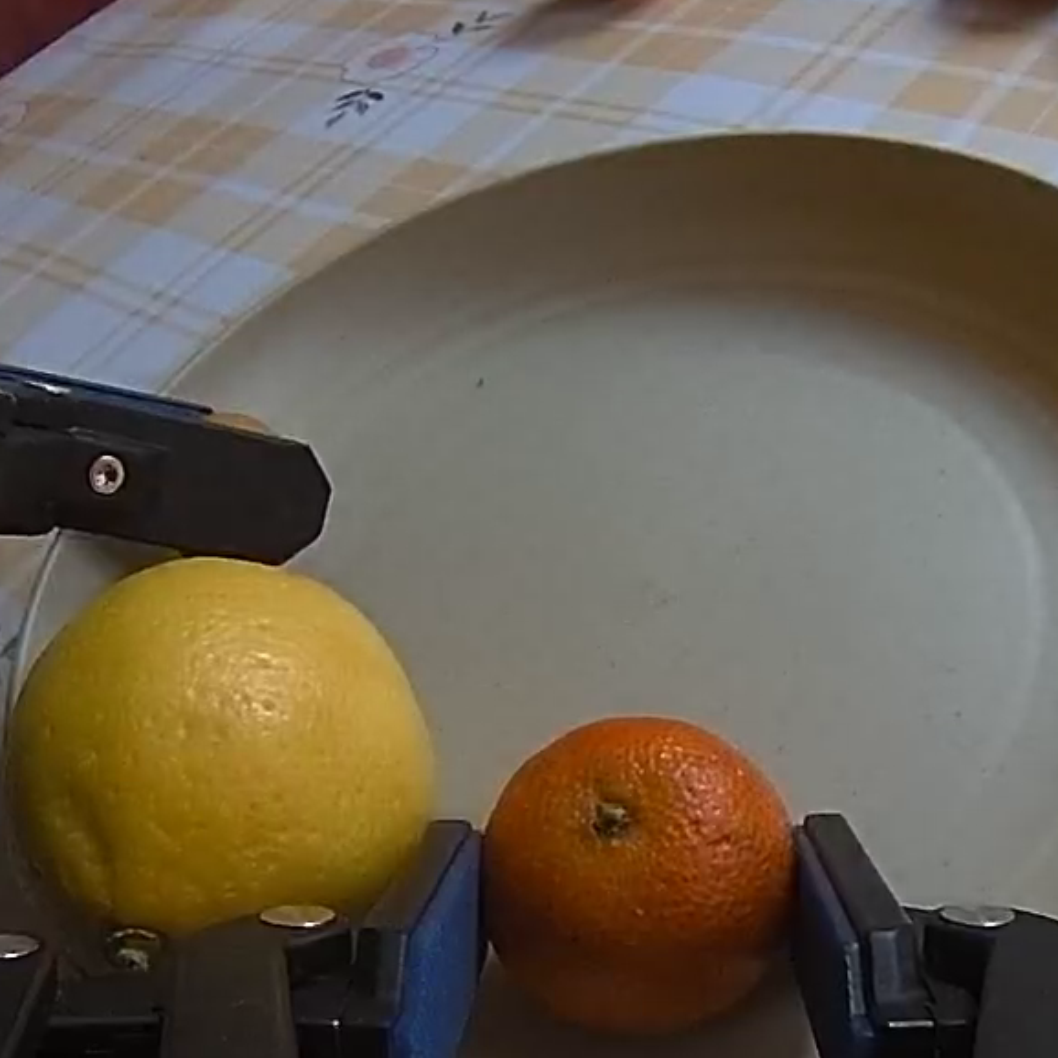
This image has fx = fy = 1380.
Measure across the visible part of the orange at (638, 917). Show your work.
Physical span: about 3.3 cm
Opposite edges: (638, 716), (638, 1035)
Span in pixels = 1035 - 716 = 319 px
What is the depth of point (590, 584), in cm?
22.2
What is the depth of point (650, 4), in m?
0.379
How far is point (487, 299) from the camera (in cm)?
26.8
